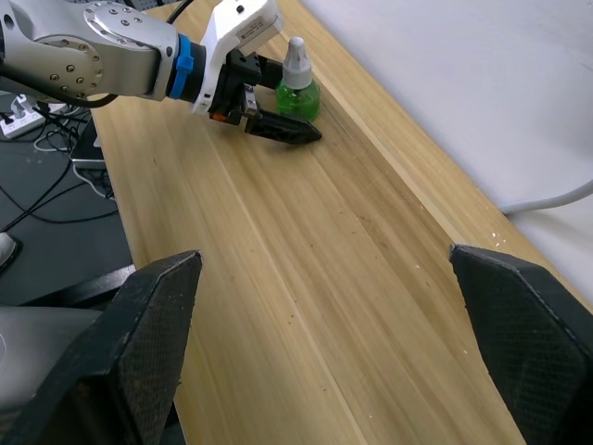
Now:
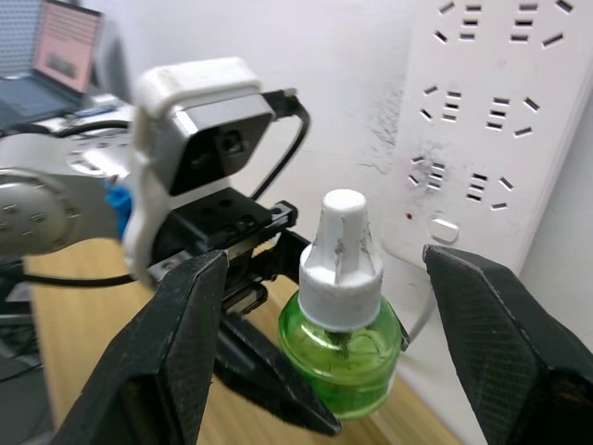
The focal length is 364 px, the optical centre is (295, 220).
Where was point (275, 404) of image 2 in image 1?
moved
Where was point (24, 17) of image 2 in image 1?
out of view
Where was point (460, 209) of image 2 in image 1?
out of view
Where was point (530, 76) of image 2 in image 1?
out of view
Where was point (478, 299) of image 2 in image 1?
on the gripper
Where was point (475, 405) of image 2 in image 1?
on the gripper
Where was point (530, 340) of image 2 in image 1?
on the gripper
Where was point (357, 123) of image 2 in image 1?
out of view
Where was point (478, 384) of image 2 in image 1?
on the gripper
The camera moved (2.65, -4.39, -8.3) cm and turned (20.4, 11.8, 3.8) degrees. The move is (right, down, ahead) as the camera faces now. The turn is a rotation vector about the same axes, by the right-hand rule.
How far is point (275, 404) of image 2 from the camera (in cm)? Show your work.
In image 1: it moved, so can't triangulate
Estimated depth ≈ 11.8 cm
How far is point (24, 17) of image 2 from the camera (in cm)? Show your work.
In image 1: out of view, so can't triangulate
Estimated depth ≈ 87.0 cm
